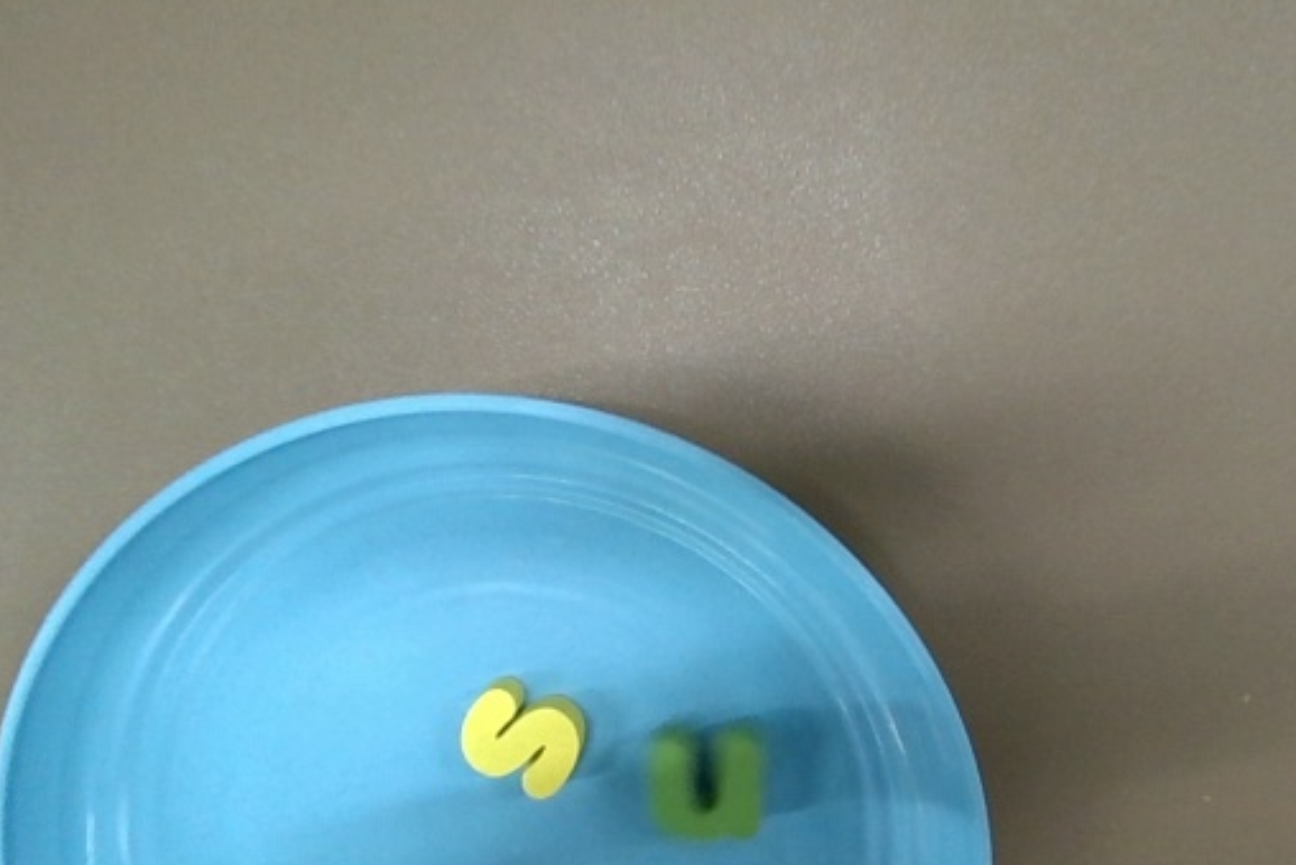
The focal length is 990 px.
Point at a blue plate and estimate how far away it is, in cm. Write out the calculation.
Location: (243, 820)
Edges: (12, 698), (988, 847)
Size in the image = sqrt((988 - 12)^2 + (847 - 698)^2) = 987 px
True size: about 19.0 cm
Distance = focal length * true size / size in the image = 990 * 19.0 / 987 = 19.1 cm
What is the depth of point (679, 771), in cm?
20.0
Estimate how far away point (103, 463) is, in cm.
20.3
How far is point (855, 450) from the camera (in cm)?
20.2
